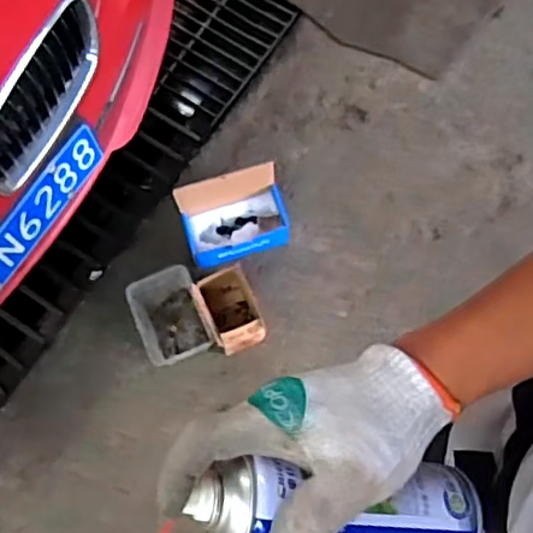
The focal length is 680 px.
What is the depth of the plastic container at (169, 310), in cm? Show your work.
Opposite edges: (154, 273), (183, 360)
True span ≈ 21.8 cm
Span in the image = √((183 - 154)² + (360 - 273)²) = 92 px
Distance = focal length × true span / span in the image = 680 × 21.8 / 92 = 161.1 cm
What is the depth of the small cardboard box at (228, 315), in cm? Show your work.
Opposite edges: (213, 272), (244, 351)
True span ≈ 19.5 cm
Span in the image = √((244 - 213)² + (351 - 272)²) = 85 px
Distance = focal length × true span / span in the image = 680 × 19.5 / 85 = 156.0 cm
